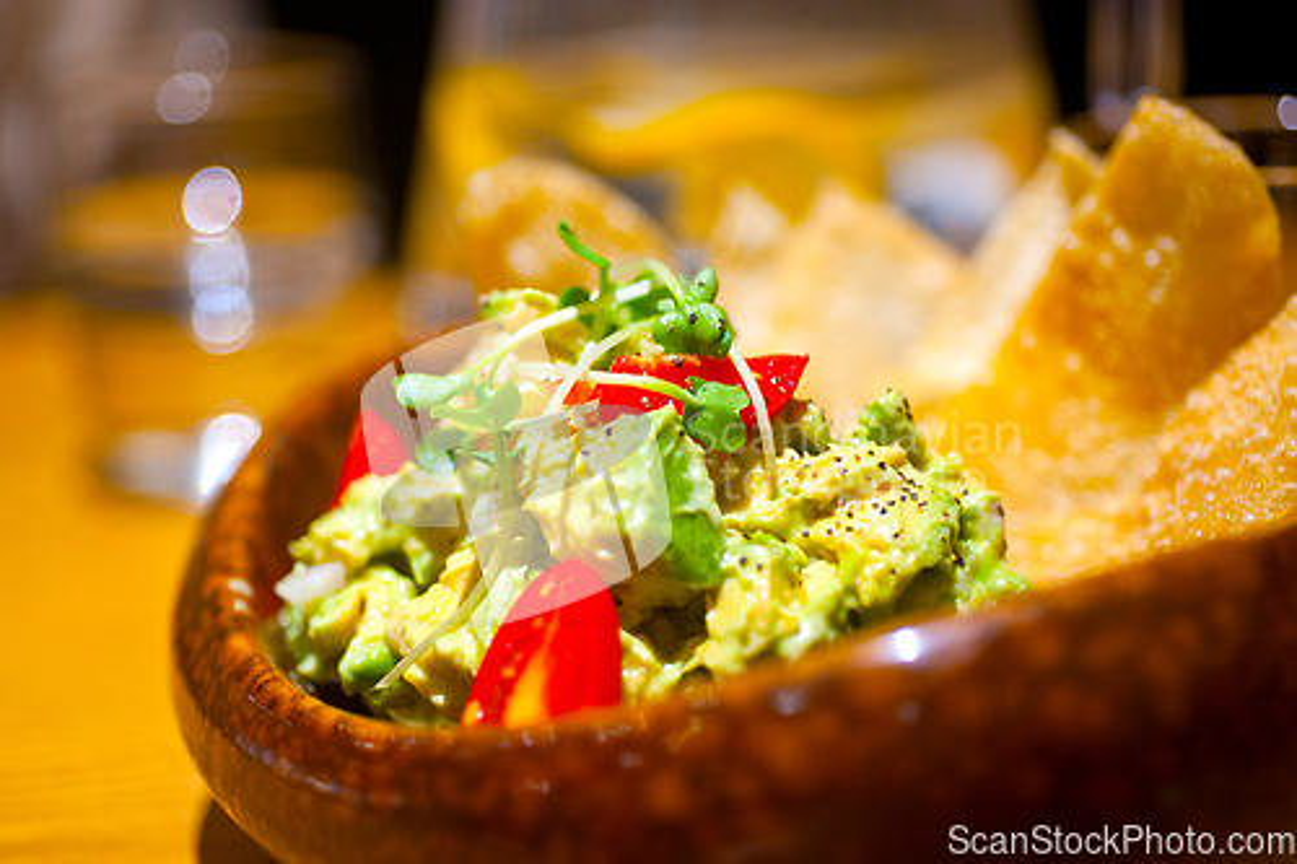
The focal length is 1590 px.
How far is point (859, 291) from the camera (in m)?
0.345
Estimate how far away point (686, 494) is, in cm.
19.7
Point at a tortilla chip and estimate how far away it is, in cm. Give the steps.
Location: (1127, 328)
Edge pixels: (1012, 540), (1225, 141)
Span in the image = sqrt((1225 - 1012)^2 + (540 - 141)^2) = 452 px
Real span ≈ 7.0 cm
Distance from the camera = focal length * real span / span in the image = 1590 * 7.0 / 452 = 24.6 cm
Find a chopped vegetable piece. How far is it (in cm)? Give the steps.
Location: (706, 369)
Edge pixels: (574, 387), (805, 369)
Span in the image = sqrt((805 - 574)^2 + (387 - 369)^2) = 232 px
Real span ≈ 3.2 cm
Distance from the camera = focal length * real span / span in the image = 1590 * 3.2 / 232 = 21.9 cm
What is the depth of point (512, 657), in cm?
19.5
